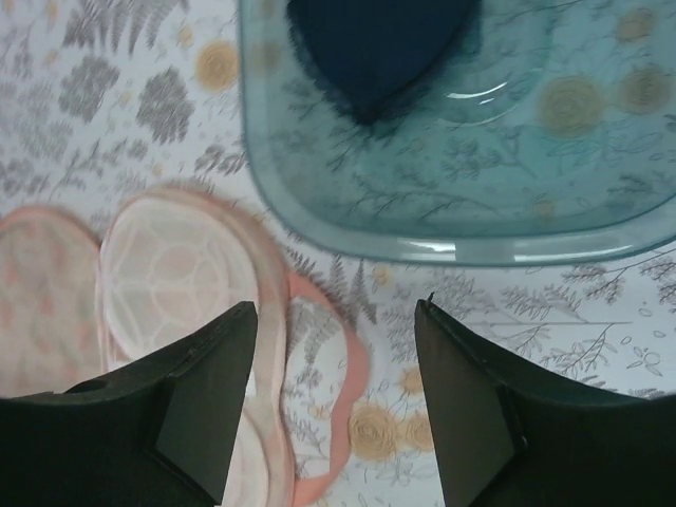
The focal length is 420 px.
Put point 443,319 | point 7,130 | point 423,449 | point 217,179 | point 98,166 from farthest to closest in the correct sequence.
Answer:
point 7,130
point 98,166
point 217,179
point 423,449
point 443,319

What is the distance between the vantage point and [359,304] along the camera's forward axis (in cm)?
31.1

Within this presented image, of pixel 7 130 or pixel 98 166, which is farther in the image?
pixel 7 130

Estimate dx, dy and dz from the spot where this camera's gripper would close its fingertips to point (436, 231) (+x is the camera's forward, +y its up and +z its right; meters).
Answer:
(0.140, 0.038, 0.070)

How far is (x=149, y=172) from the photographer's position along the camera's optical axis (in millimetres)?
361

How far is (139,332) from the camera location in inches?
14.05

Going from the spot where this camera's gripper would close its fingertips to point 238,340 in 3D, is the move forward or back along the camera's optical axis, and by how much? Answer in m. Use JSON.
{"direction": "back", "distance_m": 0.025}

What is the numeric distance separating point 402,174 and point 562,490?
25.4 centimetres

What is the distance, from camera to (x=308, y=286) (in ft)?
1.057

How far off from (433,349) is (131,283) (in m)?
0.323

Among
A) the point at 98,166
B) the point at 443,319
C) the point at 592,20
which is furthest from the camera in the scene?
the point at 98,166

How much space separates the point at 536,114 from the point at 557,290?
115 millimetres

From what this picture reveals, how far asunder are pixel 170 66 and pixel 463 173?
10.16 inches

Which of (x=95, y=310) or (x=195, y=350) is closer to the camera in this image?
(x=195, y=350)

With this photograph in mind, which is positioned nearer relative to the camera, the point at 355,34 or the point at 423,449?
the point at 355,34

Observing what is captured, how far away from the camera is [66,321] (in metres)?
0.405

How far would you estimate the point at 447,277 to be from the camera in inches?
11.40

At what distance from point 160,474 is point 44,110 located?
0.446 meters

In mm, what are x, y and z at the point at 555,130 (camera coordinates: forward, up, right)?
(262, 81, 138)

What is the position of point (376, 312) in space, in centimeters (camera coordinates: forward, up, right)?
(30.7, -4.0, 2.8)

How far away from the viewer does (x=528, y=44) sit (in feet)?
0.863

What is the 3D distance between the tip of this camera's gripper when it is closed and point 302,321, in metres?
0.181

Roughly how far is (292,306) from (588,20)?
276mm

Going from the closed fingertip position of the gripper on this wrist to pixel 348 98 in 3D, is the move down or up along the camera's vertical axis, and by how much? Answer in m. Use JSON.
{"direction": "up", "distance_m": 0.120}

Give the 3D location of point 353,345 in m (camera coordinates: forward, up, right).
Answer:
(0.314, -0.066, 0.011)

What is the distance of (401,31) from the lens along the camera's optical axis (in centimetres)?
24.9

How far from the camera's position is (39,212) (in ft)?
1.331
